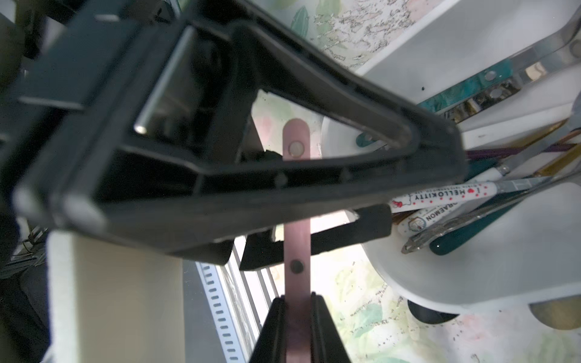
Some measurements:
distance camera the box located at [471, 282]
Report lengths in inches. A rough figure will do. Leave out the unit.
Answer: 6
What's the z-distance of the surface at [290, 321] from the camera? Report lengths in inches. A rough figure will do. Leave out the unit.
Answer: 3
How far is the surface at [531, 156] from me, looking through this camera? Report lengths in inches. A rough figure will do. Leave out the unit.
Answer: 6
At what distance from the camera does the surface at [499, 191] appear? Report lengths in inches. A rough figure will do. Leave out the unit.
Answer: 6
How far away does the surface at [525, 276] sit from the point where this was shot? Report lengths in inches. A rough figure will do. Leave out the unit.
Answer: 5
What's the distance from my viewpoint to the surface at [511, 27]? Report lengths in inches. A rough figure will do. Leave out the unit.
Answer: 6
